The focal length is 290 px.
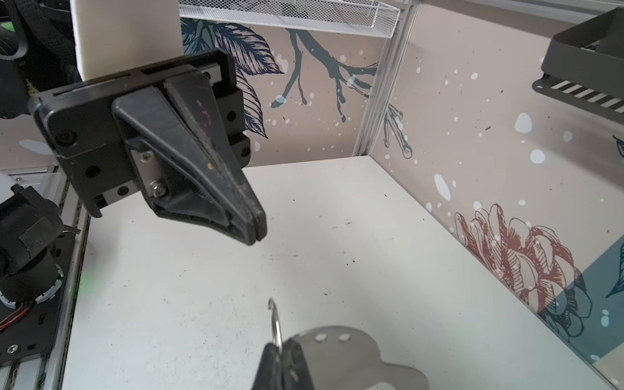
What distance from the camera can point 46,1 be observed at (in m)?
0.155

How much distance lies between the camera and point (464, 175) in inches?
26.99

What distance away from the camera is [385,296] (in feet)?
1.688

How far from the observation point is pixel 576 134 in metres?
0.516

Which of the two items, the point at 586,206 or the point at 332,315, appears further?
the point at 586,206

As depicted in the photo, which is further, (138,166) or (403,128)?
(403,128)

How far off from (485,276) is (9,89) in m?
0.714

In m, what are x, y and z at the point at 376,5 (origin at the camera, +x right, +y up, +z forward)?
(0.140, 0.392, 0.659)

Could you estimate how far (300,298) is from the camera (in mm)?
474

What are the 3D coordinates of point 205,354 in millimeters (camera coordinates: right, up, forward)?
(-142, -197, 378)

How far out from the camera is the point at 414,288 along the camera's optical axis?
542 mm

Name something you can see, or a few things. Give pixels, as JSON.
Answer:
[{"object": "small metal ring", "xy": [276, 320]}]

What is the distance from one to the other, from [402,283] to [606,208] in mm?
320

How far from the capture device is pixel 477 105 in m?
0.645

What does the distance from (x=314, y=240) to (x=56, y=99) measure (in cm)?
49.5

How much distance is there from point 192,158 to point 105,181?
0.225 ft

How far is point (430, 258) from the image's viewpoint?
1.994 feet

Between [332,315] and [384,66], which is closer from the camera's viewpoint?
[332,315]
